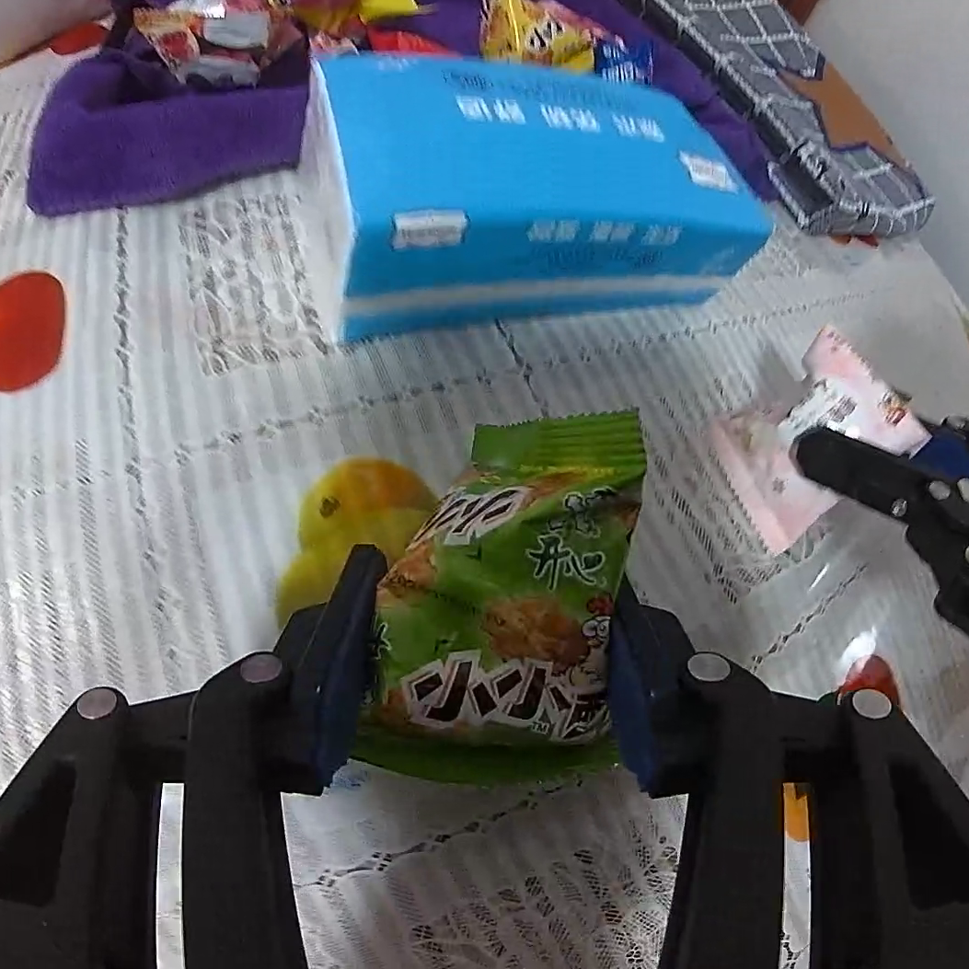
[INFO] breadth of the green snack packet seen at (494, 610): 0.042 metres.
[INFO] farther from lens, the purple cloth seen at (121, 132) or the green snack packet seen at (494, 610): The purple cloth.
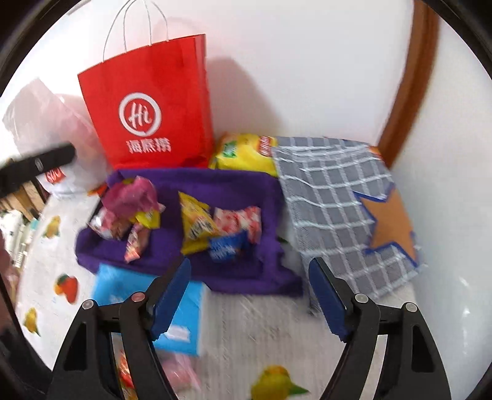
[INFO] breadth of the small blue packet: 0.032 metres.
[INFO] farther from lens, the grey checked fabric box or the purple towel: The grey checked fabric box.
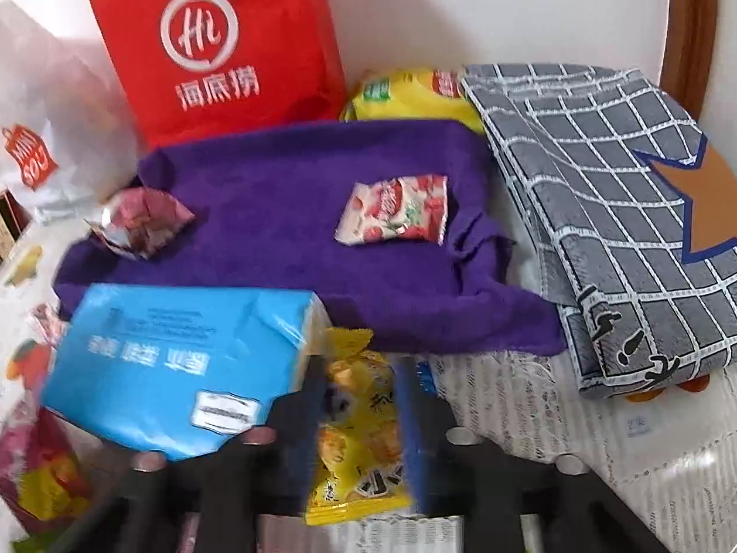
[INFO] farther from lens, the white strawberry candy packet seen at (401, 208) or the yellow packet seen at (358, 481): The white strawberry candy packet.
